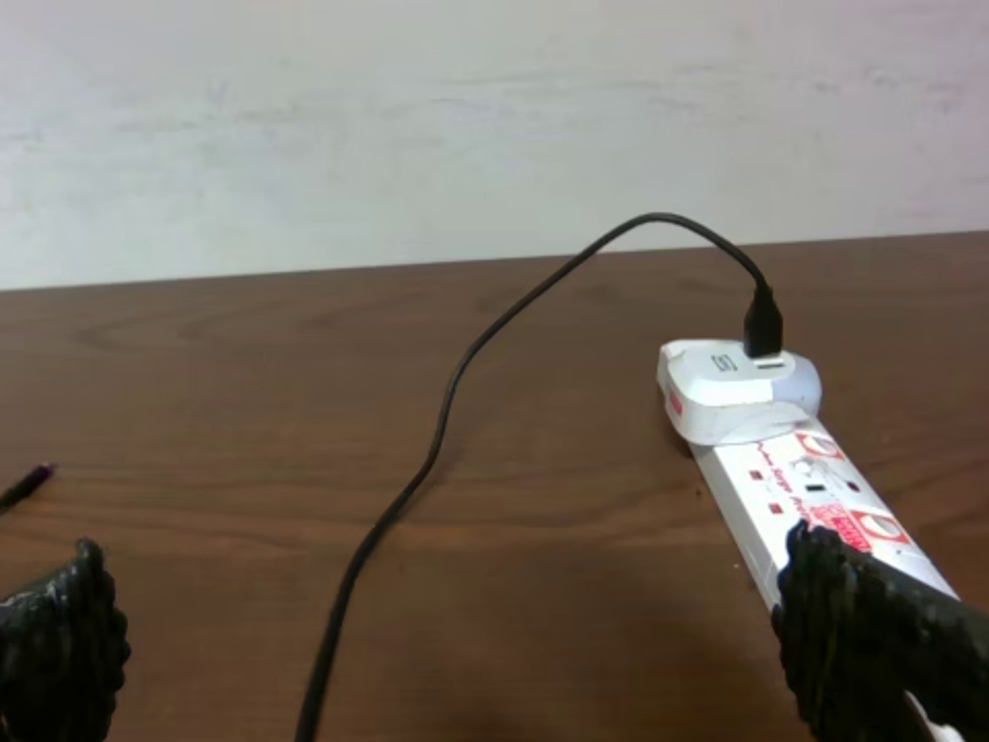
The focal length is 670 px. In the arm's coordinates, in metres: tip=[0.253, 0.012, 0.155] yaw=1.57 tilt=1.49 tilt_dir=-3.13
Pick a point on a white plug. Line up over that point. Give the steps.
White plug: at (740, 398)
Going straight down, the gripper lands: below the picture
Offset right in the picture ~ 0.135 m
Offset up in the picture ~ 0.205 m
Picture right, in the arm's axes = (cos(yaw), sin(yaw)) = (cos(1.57), sin(1.57)) = (0.001, 1.000)
Picture up, in the arm's axes = (-sin(yaw), cos(yaw)) = (-1.000, 0.001)
Move = offset right * picture right + offset up * picture up = 0.135 * (0.001, 1.000) + 0.205 * (-1.000, 0.001) = (-0.205, 0.135) m
Goal = tip + move = (0.253, 0.012) + (-0.205, 0.135) = (0.048, 0.147) m
Distance to move = sqrt((-0.205)**2 + 0.135**2) = 0.245 m
Lined up before moving (within 0.02 m)? 0.245 >= 0.02, so no
